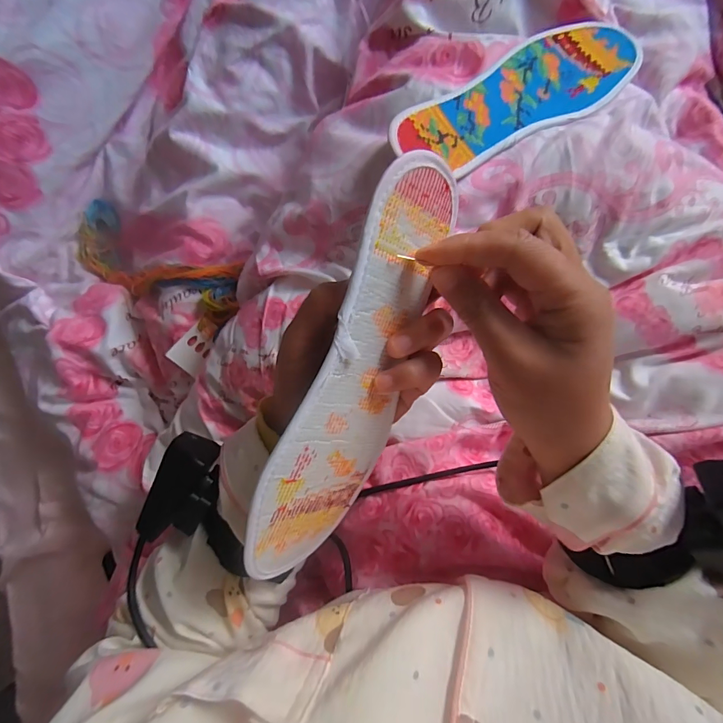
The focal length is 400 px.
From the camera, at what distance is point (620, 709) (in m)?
0.194

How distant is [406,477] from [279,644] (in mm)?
153

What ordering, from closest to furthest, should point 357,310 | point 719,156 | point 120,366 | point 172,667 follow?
point 357,310 → point 172,667 → point 719,156 → point 120,366

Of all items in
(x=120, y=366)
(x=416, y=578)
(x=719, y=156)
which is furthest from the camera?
(x=120, y=366)

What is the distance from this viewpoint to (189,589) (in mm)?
262

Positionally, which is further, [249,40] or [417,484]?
[249,40]

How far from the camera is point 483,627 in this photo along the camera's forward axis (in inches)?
8.75

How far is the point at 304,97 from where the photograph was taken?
0.474 metres

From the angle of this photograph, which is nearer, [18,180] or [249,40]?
[249,40]

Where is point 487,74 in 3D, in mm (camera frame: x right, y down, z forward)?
(99, -226, 316)

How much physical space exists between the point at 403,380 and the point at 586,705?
185mm

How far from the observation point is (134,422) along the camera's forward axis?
1.720 feet

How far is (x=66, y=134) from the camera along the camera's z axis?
52.2 cm

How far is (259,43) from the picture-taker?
442 millimetres

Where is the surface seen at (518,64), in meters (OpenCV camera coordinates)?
(0.127, -0.240, 0.324)

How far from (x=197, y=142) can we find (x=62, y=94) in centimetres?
22.0

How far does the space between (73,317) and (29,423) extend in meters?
0.242

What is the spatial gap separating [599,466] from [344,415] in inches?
5.07

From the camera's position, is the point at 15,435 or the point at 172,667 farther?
the point at 15,435

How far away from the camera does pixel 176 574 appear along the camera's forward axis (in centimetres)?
26.9

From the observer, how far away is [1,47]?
481 mm

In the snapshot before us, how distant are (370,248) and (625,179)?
25.5 cm

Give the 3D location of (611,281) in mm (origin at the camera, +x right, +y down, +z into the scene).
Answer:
(210, -67, 337)
